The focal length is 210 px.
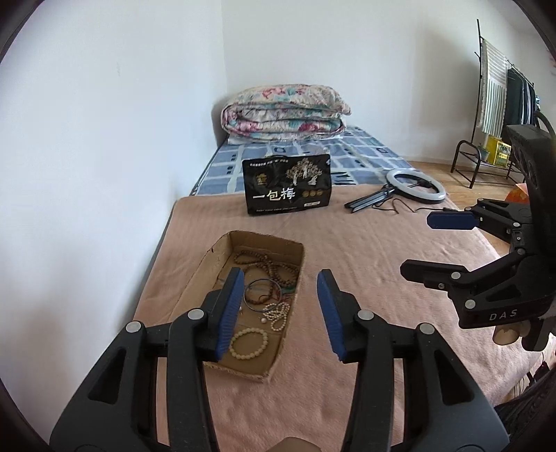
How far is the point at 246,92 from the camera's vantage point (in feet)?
3.328

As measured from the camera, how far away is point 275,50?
1198 mm

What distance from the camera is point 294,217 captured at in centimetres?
56.6

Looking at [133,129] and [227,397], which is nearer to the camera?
[227,397]

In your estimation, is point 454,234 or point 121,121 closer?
point 121,121

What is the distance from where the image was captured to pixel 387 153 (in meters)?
1.036

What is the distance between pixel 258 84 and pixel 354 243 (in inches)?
55.38

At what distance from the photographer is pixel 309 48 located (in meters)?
1.191

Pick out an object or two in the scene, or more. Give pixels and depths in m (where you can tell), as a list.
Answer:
- pale bead bracelet (248, 341)
- dark bangle (262, 295)
- folded floral quilt (283, 113): 1.077 m
- black snack bag (286, 185): 0.551 m
- shallow cardboard box (209, 264): 0.380 m
- clothes rack (500, 104)

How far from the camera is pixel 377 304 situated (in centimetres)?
34.1

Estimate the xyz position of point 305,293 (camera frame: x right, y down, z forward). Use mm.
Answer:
(49, 136, 380)

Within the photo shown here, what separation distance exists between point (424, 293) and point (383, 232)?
0.200 metres

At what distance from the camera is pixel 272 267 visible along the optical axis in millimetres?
415

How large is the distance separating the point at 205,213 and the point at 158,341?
1.814ft

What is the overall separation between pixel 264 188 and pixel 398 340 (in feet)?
1.634

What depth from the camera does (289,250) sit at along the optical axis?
414mm

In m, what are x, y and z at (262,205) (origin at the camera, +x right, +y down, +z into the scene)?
(-0.042, -0.038, 0.557)

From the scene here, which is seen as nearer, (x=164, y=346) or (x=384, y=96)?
(x=164, y=346)
